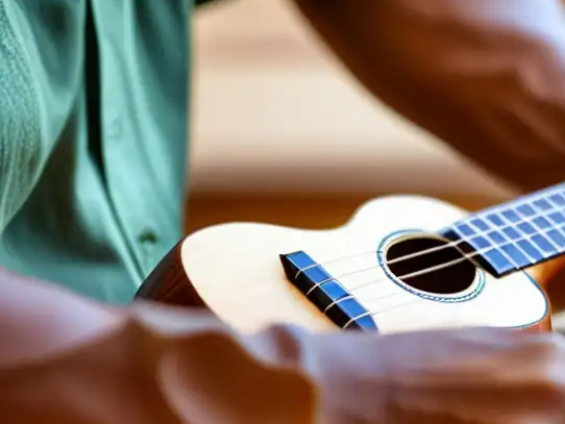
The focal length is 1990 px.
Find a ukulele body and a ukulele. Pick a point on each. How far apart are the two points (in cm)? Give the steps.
Ukulele body: at (350, 276), depth ≈ 114.4 cm
Ukulele: at (512, 234), depth ≈ 121.4 cm
Offset across the image ≈ 9.5 cm
Depth offset = 121.4 − 114.4 = 7.0 cm
Distance = √(offset across the image² + depth offset²) = √(9.5² + 7.0²) = 11.8 cm
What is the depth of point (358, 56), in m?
1.463
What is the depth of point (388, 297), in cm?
113.3
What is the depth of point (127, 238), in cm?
127.0
